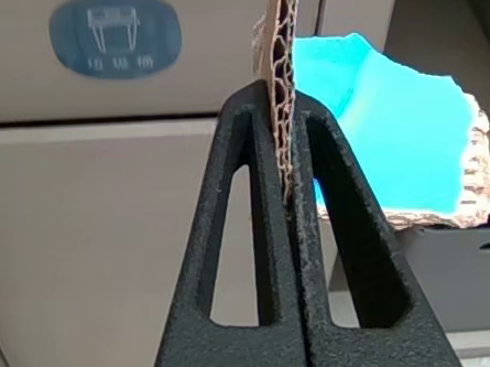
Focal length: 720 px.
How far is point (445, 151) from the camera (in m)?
0.154
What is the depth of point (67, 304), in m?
0.843
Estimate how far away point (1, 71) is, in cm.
57.1
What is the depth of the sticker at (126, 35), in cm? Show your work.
True span ~ 9.9 cm
Endpoints: (50, 35), (181, 35)
Span in the image = 181 - 50 = 131 px
Distance = focal length * true span / span in the image = 720 * 9.9 / 131 = 54.4 cm
